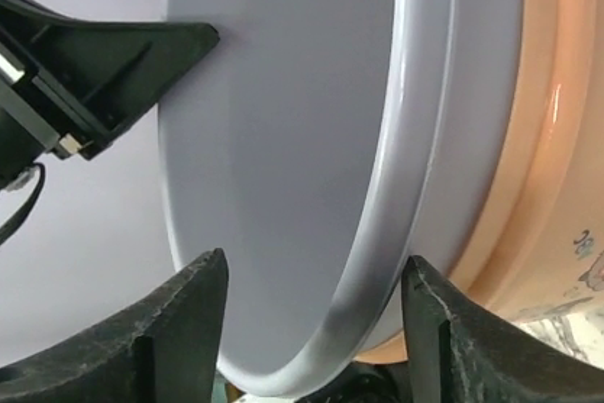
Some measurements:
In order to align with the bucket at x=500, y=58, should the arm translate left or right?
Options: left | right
right

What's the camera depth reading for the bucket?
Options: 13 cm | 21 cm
13 cm

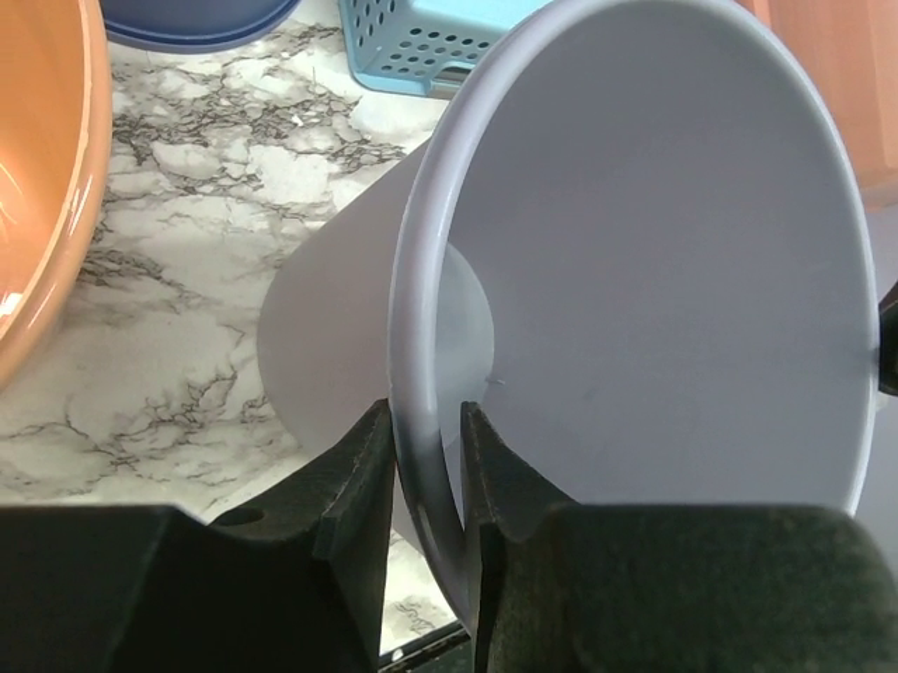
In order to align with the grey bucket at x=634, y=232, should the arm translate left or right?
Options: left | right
right

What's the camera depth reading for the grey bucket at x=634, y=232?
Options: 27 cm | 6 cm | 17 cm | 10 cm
27 cm

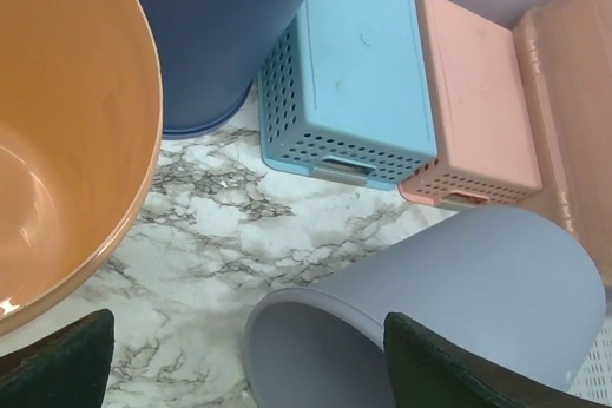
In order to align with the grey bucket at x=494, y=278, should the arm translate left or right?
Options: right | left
right

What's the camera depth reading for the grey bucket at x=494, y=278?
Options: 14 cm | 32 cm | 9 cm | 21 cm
32 cm

